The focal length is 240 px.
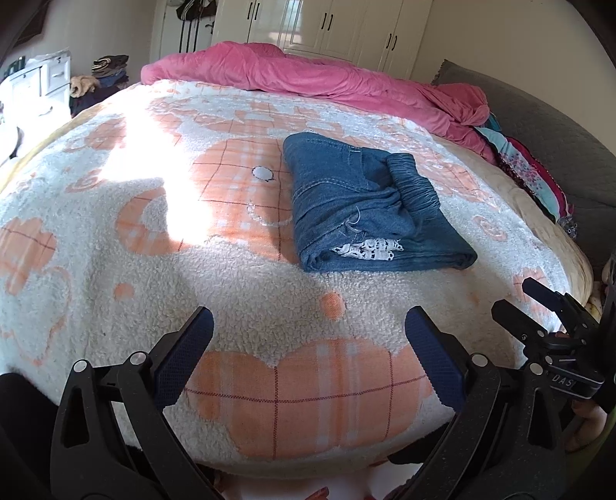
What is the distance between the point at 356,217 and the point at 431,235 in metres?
0.107

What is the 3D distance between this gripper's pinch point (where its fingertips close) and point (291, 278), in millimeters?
39

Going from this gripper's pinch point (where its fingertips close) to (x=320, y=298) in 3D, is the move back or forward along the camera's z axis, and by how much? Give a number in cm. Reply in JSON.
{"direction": "forward", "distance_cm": 2.8}

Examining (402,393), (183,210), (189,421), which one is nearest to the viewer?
(189,421)

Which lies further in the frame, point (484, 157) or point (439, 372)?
point (484, 157)

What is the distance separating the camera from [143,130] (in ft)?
0.976

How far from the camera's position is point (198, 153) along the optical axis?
0.269 m

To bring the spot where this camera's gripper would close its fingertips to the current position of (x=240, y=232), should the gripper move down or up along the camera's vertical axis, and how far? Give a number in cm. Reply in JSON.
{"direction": "up", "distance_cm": 4.5}

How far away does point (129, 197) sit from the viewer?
0.605ft

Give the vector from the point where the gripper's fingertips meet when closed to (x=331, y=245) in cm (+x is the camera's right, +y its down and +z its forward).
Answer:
(1.6, -3.4, 2.8)

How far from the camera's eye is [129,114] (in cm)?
35.2

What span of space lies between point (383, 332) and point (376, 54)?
10.078ft

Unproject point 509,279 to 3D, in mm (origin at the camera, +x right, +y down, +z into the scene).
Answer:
(252, 43, 215)

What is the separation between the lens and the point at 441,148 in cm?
60.8

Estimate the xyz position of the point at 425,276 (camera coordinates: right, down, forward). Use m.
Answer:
(0.105, 0.029, 0.193)

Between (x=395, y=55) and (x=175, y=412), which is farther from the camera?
(x=395, y=55)

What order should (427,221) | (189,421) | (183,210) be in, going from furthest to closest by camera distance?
1. (427,221)
2. (183,210)
3. (189,421)

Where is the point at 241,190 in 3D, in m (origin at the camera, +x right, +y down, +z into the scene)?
(-0.067, -0.055, 0.228)

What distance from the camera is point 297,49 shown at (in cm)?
195.7

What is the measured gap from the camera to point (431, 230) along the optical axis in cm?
22.5

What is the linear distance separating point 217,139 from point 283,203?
0.572ft

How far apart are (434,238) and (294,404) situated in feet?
0.605

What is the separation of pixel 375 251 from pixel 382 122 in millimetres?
606

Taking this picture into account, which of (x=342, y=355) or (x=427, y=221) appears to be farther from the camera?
(x=427, y=221)

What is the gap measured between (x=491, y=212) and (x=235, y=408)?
493mm

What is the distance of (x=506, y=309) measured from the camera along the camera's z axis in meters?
0.125

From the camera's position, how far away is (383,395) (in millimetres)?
126
